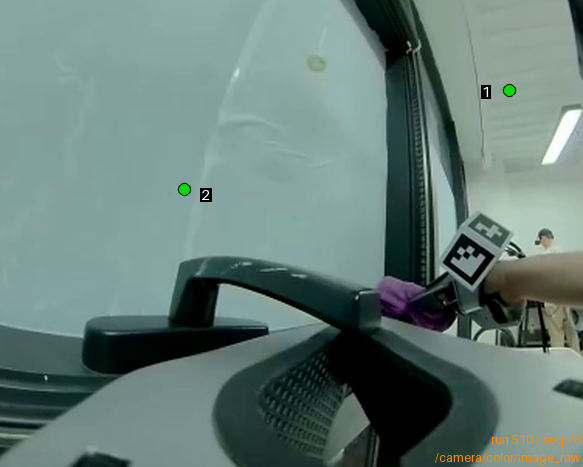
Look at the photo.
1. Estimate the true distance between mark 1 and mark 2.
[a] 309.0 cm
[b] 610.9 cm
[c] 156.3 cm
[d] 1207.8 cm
[a]
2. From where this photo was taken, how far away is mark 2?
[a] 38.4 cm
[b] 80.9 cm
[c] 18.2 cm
[c]
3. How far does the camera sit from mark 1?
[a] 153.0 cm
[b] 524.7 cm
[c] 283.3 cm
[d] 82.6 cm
[a]
